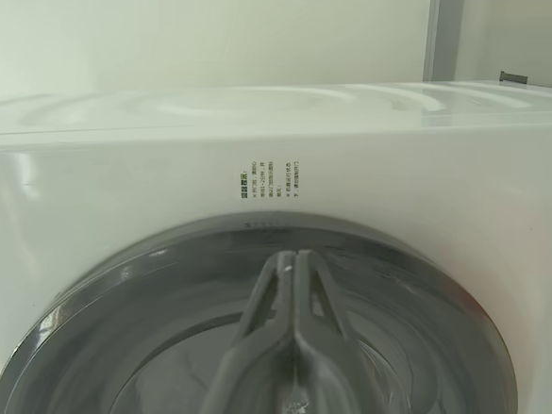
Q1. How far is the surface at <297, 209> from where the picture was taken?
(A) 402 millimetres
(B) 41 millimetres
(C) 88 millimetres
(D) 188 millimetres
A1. A

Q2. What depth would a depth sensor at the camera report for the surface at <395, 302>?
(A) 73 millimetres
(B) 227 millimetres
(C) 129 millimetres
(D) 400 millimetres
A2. D

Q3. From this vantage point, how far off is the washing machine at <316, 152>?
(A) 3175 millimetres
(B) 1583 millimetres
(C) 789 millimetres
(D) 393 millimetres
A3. D

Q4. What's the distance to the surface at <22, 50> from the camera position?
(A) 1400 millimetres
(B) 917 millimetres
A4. B

